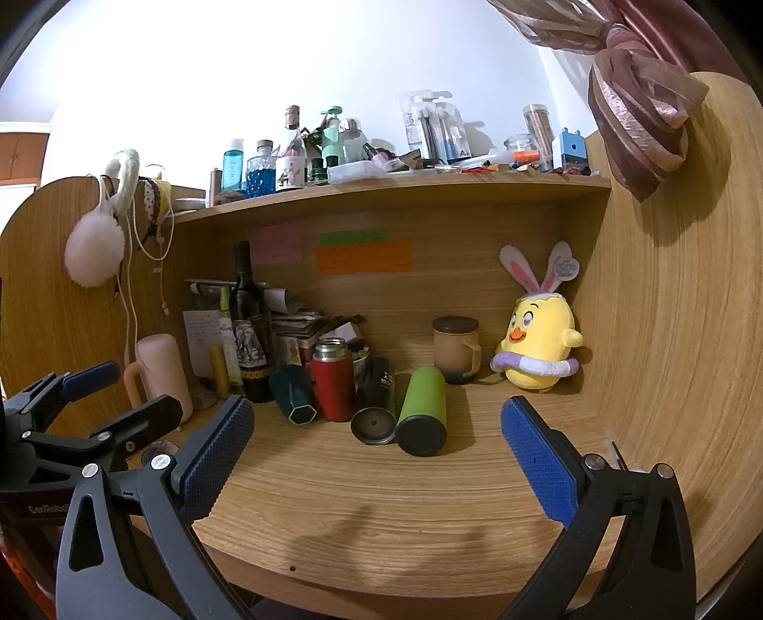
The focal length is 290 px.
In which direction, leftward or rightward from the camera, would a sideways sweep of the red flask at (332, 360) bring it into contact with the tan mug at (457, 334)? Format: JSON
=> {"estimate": "rightward"}
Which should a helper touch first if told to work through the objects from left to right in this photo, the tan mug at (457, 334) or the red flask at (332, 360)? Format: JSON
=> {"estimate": "the red flask"}
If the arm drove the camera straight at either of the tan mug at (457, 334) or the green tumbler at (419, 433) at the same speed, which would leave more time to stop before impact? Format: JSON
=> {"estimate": "the tan mug"}
